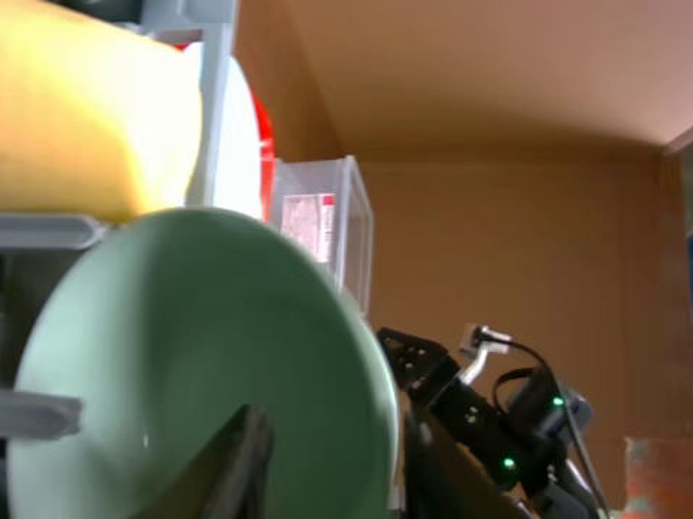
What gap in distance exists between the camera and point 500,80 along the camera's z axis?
0.801m

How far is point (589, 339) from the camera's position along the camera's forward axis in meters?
1.040

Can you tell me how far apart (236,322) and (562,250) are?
1.073 meters

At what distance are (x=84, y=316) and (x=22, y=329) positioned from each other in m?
0.084

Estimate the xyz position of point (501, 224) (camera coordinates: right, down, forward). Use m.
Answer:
(0.361, -0.083, 1.101)

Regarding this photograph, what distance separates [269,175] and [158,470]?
421 millimetres

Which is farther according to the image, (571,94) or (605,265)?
(605,265)

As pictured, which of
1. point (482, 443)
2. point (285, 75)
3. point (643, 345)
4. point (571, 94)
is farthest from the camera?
point (643, 345)

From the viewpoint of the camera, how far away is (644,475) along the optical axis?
2229 mm

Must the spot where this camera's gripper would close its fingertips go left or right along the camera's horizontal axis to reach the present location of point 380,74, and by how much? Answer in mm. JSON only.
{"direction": "right", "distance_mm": 60}

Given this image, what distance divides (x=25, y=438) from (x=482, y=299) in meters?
1.038

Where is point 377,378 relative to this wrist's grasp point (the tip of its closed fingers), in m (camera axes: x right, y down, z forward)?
(0.010, -0.006, 0.017)

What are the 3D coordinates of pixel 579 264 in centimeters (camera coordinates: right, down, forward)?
(52.7, 1.1, 106.6)

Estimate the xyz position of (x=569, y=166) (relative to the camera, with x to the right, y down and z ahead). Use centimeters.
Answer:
(51.8, -21.7, 109.5)

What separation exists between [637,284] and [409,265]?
50.4cm

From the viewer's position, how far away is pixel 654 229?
1055 millimetres

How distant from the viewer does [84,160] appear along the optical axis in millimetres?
125

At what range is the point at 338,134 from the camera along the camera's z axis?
3.378ft

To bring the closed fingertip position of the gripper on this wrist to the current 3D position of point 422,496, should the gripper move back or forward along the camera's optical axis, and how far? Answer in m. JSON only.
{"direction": "back", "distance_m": 0.018}

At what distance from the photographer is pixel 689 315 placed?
3.358ft

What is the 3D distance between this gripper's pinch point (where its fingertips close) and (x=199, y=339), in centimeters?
6.4

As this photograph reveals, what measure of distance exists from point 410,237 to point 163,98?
39.89 inches

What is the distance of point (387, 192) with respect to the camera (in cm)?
115.2

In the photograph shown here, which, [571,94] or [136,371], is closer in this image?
[136,371]

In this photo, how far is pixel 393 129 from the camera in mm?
992

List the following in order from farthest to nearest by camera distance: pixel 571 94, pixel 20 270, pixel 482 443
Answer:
pixel 571 94 > pixel 482 443 > pixel 20 270

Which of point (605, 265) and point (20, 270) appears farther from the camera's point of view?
point (605, 265)
